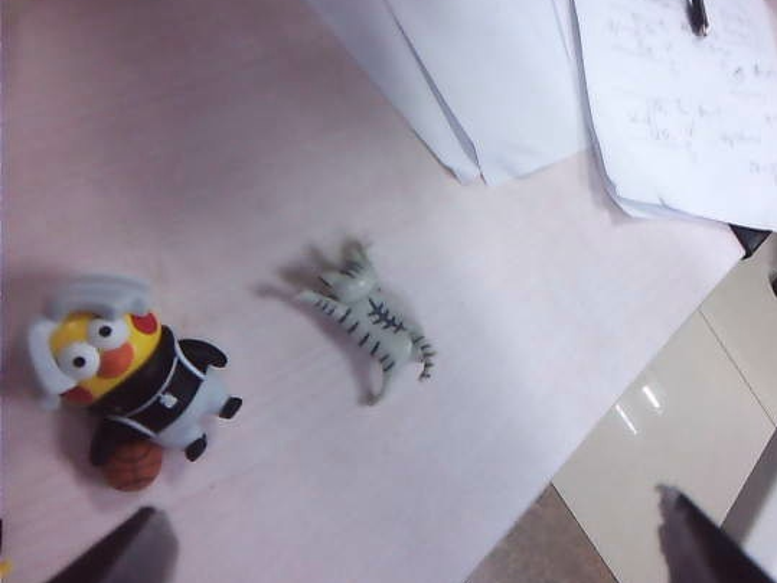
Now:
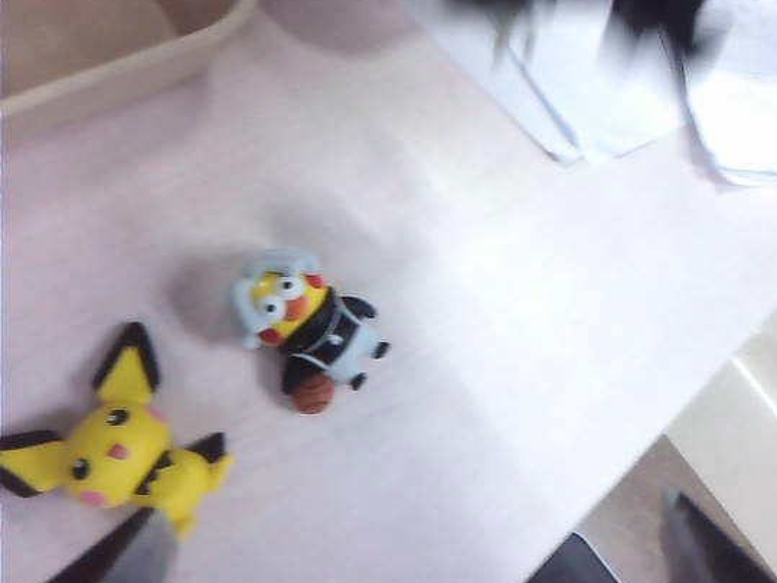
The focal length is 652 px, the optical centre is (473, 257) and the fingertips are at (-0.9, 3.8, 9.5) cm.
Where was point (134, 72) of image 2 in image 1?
out of view
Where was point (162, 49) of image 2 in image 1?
out of view
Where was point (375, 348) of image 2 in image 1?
[222, 406]
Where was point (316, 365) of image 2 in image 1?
[140, 432]
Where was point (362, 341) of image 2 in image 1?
[205, 399]
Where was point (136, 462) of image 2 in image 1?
out of view
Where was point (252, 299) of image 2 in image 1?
[55, 349]
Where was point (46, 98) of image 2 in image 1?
out of view
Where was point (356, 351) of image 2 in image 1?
[196, 412]
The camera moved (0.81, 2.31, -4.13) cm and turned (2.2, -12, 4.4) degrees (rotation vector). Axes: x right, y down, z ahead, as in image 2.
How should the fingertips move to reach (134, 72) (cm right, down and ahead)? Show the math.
Match in image 1: out of view, so can't triangulate
Estimated depth ≈ 23.6 cm
Right of the camera ≈ -12.1 cm
Down from the camera ≈ -6.6 cm
Offset = (right, down, depth) - fingertips = (-12.1, -6.6, 23.6) - (-0.9, 3.8, 9.5) = (-11.2, -10.4, 14.1) cm
Is that point where the fingertips would close? no
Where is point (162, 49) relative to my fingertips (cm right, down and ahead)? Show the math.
Match in image 1: out of view, so can't triangulate
Estimated depth ≈ 23.6 cm
Right of the camera = (x - centre x) * depth / focal length = (162 - 473) * 23.6 / 652 = -11.3 cm
Down from the camera = (y - centre y) * depth / focal length = (49 - 257) * 23.6 / 652 = -7.5 cm
Offset = (right, down, depth) - fingertips = (-11.3, -7.5, 23.6) - (-0.9, 3.8, 9.5) = (-10.4, -11.3, 14.1) cm
Is that point where the fingertips would close? no
